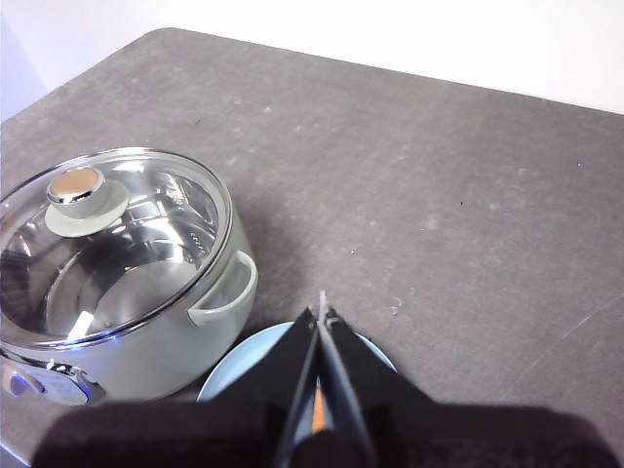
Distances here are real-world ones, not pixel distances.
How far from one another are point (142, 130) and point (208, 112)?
11.2 centimetres

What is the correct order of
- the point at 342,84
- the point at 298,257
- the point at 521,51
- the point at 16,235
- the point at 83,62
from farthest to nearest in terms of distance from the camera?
the point at 83,62 > the point at 342,84 > the point at 521,51 > the point at 298,257 > the point at 16,235

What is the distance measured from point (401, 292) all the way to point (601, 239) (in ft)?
0.816

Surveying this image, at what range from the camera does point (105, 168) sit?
47.2 centimetres

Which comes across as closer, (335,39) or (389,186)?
(389,186)

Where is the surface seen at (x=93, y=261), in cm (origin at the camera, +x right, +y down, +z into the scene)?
(-25.2, 3.3, 49.2)

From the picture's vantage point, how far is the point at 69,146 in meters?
0.723

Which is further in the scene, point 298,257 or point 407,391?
point 298,257

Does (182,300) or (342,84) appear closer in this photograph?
(182,300)

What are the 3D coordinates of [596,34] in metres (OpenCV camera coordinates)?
(0.393, -0.282, 0.625)

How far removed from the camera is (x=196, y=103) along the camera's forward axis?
0.781 metres

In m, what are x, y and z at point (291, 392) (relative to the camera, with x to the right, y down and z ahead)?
(-0.005, 0.030, 0.082)

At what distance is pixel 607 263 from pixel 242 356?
1.368 ft

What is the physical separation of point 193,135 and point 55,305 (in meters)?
0.362

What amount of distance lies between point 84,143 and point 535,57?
0.734 meters

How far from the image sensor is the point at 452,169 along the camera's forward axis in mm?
622

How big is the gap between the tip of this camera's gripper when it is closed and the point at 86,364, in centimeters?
30.1

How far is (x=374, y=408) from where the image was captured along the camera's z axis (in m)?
0.070

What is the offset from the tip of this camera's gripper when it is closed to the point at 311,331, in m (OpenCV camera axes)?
(-0.002, -0.001, -0.024)

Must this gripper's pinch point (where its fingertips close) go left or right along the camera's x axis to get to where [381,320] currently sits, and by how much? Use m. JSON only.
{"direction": "right", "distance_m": 0.067}

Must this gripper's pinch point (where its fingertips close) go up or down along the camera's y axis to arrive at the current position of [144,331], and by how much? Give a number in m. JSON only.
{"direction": "down", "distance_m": 0.055}

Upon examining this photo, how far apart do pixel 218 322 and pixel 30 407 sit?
0.219m

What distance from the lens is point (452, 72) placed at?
0.769 m

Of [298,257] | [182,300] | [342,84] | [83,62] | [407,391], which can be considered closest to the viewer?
[407,391]

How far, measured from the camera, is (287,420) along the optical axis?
0.076m

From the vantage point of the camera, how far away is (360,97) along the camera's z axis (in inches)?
30.04

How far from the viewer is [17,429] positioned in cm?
42.5
